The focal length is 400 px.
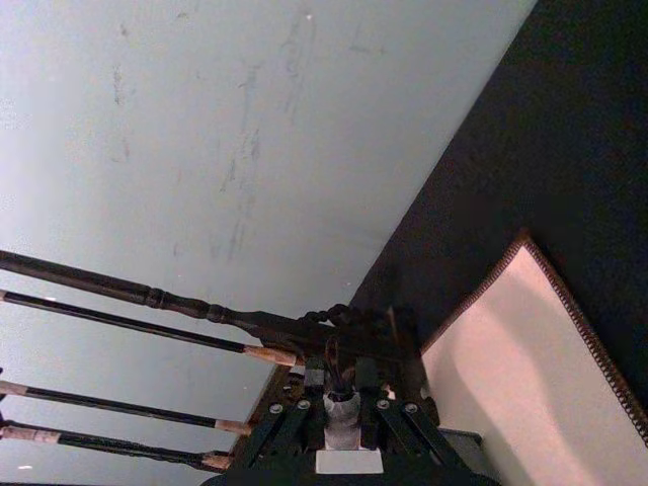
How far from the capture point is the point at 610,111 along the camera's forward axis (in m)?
0.203

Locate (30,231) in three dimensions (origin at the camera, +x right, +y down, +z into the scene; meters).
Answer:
(-0.314, -0.013, 0.427)

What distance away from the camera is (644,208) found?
174 mm

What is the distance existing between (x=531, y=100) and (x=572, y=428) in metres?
0.201

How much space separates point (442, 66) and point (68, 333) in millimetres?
571

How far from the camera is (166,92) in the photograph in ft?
1.092

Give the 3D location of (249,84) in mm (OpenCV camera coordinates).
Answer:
(-60, -132, 331)

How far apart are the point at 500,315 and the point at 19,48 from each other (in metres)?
0.401

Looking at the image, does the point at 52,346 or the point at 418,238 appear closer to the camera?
the point at 418,238

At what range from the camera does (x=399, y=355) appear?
304mm

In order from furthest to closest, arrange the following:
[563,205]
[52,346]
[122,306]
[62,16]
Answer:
[52,346] > [122,306] > [62,16] > [563,205]

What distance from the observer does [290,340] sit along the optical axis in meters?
0.279

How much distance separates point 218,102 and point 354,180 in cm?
14.5

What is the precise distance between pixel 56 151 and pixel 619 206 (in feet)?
1.413

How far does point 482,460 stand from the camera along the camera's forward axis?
0.701 ft

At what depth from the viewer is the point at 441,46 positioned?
312 mm

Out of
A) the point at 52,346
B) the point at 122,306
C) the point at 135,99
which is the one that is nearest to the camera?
the point at 135,99

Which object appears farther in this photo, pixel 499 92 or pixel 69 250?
pixel 69 250

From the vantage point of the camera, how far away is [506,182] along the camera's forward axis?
0.878 feet

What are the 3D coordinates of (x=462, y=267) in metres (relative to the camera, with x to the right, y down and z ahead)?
(0.104, 0.018, 0.294)

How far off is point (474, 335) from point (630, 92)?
15.7cm

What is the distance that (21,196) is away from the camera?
15.64 inches

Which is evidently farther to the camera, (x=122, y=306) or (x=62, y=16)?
(x=122, y=306)
